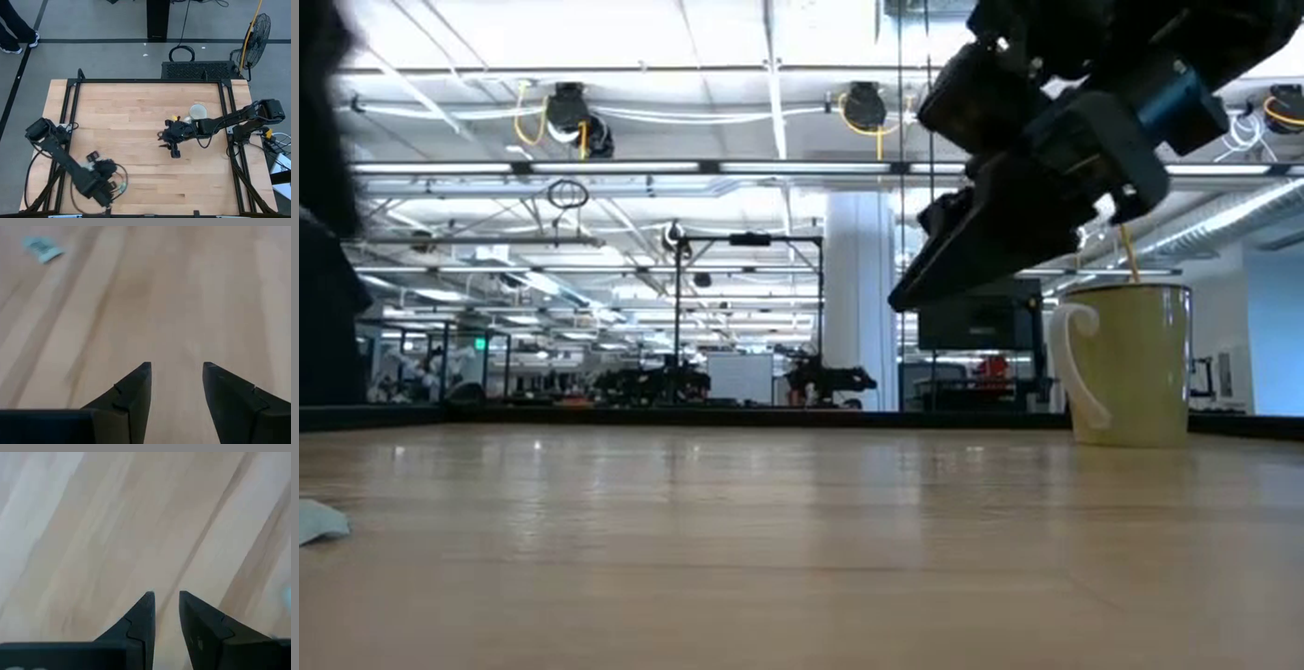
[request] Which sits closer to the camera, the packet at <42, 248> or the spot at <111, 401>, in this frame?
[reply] spot at <111, 401>
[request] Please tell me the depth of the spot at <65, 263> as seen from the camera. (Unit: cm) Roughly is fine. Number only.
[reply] 27
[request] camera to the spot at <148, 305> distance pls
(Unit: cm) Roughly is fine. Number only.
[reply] 23
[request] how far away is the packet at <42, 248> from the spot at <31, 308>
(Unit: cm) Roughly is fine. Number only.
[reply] 10
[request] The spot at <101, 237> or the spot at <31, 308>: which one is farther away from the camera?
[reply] spot at <101, 237>
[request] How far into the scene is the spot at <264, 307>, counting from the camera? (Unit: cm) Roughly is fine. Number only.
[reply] 22
